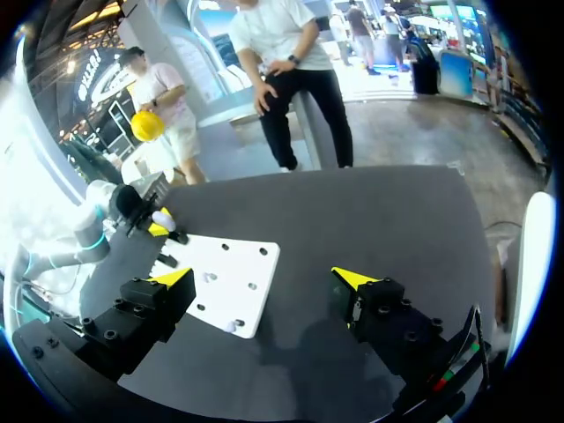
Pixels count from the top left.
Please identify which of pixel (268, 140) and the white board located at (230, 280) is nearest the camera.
the white board located at (230, 280)

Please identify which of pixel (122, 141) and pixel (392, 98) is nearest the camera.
pixel (392, 98)

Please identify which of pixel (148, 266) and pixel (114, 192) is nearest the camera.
pixel (114, 192)

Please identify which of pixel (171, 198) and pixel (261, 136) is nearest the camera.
pixel (171, 198)

